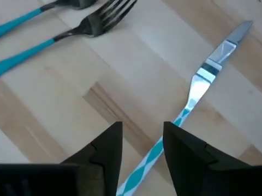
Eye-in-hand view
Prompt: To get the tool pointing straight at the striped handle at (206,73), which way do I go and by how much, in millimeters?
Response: right by 69 millimetres and up by 17 millimetres

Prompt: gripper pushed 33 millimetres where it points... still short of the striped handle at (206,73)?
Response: yes

